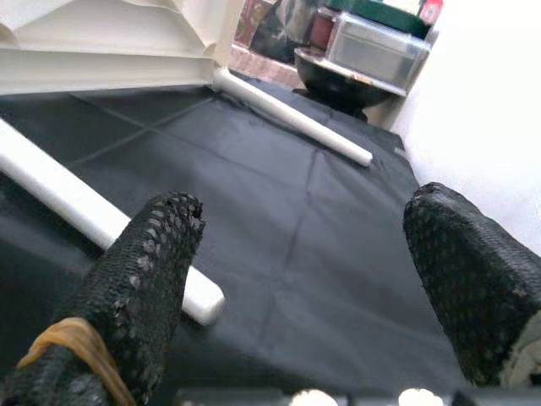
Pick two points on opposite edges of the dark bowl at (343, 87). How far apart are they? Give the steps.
Physical size ≈ 30.5 cm
Opposite edges: (295, 64), (376, 104)
Apparent size = √((376 − 295)² + (104 − 64)²) = 90 px
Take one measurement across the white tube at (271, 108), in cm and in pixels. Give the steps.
Physical size ≈ 36.6 cm
Opposite edges: (215, 75), (369, 165)
Apparent size = √((369 − 215)² + (165 − 75)²) = 178 px
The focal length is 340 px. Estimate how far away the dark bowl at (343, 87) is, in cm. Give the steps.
Distance from the camera = focal length × physical size / apparent size = 340 × 30.5 / 90 = 115.2 cm
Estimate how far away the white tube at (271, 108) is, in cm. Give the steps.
Distance from the camera = focal length × physical size / apparent size = 340 × 36.6 / 178 = 69.9 cm
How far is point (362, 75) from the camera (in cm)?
103.0
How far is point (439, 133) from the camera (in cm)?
78.6
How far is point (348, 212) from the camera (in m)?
0.49
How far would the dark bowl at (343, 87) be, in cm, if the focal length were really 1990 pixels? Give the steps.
Distance from the camera = focal length × physical size / apparent size = 1990 × 30.5 / 90 = 674.4 cm
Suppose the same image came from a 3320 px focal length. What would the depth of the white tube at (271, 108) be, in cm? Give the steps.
Distance from the camera = focal length × physical size / apparent size = 3320 × 36.6 / 178 = 682.7 cm
